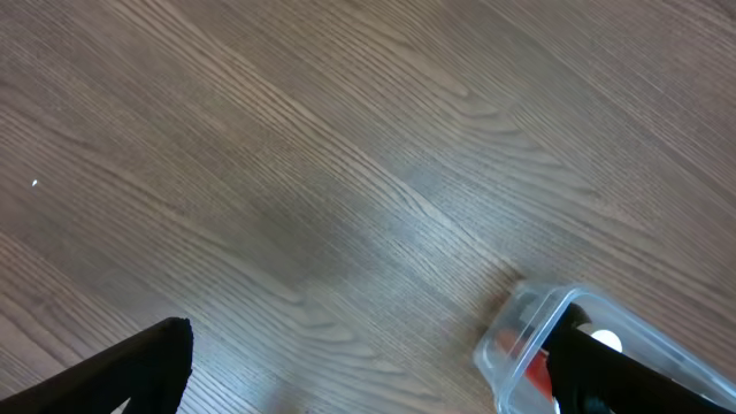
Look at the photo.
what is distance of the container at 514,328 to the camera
The range from the camera to the container at 514,328 is 40.3 centimeters.
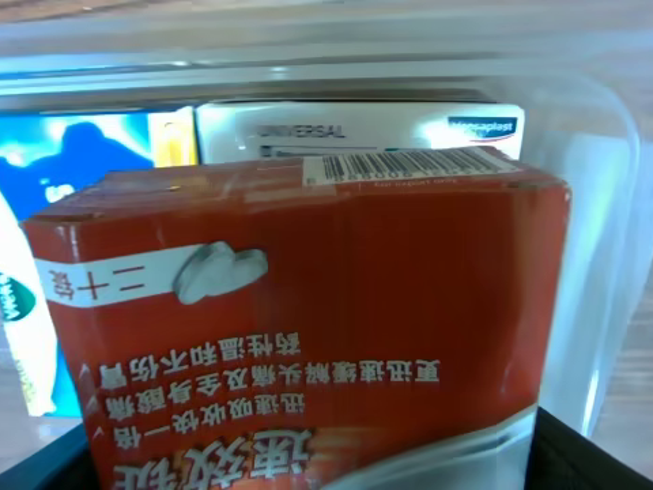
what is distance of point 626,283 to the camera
The range from the camera to point 626,283 is 16.4 centimeters.
